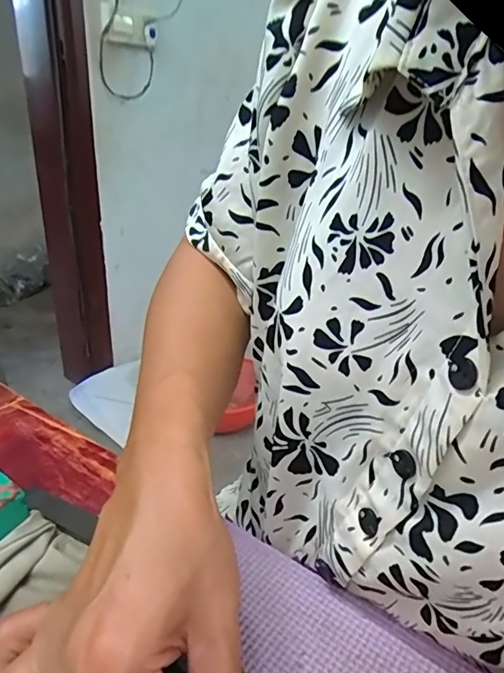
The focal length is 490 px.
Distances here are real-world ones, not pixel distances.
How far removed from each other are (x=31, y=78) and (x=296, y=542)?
5.421 ft

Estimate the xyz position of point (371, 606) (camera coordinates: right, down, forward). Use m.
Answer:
(0.064, 0.145, 0.265)

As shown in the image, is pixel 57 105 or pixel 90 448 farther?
pixel 57 105

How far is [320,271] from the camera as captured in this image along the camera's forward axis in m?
0.232

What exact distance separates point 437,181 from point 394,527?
148 millimetres

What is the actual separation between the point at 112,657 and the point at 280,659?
0.351ft

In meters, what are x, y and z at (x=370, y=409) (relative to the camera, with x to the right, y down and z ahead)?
(0.054, 0.033, 0.224)

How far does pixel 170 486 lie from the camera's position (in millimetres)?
205

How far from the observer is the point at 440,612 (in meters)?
0.216

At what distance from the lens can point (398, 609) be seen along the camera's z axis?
0.803ft

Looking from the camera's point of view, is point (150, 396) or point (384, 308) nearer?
point (384, 308)

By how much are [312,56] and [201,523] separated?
22.3cm

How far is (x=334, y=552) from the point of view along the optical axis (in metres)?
0.256

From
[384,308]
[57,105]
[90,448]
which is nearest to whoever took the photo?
[384,308]

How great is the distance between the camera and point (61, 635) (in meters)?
0.181

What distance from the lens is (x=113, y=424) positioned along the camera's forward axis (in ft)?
5.133

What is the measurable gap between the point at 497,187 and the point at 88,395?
5.312 ft

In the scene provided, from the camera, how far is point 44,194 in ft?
5.200

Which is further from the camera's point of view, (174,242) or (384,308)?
(174,242)

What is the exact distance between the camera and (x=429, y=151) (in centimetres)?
19.5

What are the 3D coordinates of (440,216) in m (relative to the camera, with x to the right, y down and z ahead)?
(0.074, -0.047, 0.192)

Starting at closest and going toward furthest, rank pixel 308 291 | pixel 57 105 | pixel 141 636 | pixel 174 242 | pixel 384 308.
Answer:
pixel 141 636, pixel 384 308, pixel 308 291, pixel 57 105, pixel 174 242
